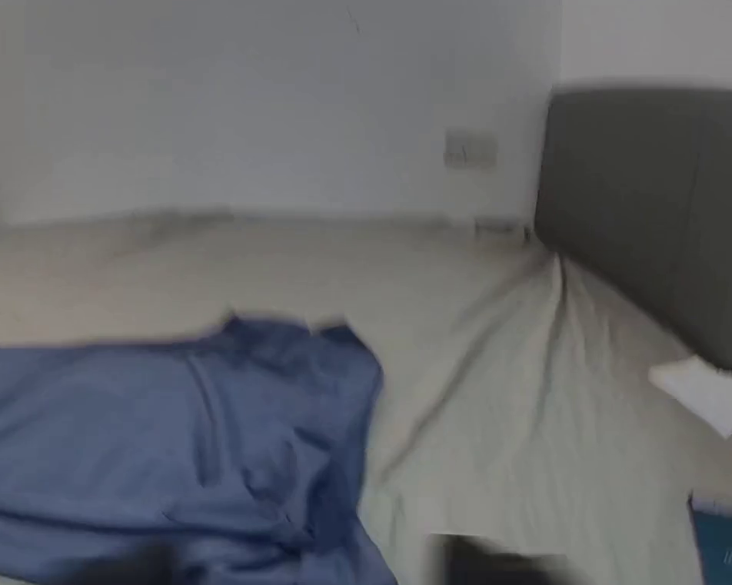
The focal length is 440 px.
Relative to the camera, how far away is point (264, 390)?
1.583 feet

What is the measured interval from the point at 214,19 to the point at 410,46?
2.011 ft

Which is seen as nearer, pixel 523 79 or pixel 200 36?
pixel 200 36

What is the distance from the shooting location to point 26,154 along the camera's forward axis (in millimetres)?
1242

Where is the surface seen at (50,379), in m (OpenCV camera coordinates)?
(-0.410, 0.103, 0.460)

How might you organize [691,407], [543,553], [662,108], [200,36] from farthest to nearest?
[200,36] > [662,108] > [691,407] > [543,553]

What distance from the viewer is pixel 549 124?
1.29 meters

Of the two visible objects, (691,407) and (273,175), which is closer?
(691,407)

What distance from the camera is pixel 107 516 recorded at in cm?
29.2

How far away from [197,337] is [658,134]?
967 mm

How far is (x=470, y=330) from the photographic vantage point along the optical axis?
667 mm

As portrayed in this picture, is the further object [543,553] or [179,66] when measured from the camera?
[179,66]

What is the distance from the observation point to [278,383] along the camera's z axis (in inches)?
19.58

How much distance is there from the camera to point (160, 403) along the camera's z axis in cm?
44.5

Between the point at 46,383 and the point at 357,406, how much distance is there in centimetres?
40.1

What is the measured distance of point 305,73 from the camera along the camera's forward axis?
49.47 inches

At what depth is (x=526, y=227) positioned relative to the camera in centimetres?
140.2

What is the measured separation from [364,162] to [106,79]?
36.17 inches

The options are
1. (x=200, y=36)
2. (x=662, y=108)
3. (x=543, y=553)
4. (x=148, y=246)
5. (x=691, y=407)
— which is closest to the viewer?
(x=543, y=553)

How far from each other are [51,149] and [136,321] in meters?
1.14

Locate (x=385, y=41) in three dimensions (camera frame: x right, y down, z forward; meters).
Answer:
(0.076, -0.786, 1.233)

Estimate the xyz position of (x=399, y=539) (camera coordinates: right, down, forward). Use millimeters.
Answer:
(31, 197, 314)

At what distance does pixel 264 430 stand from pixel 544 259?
0.89m
